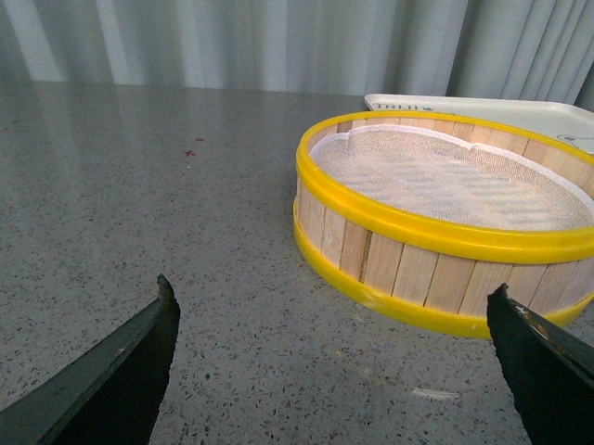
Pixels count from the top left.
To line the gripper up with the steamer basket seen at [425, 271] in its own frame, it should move 58 mm right and 46 mm down.
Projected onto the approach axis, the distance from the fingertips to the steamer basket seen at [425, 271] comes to 77 mm.
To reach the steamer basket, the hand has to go right.
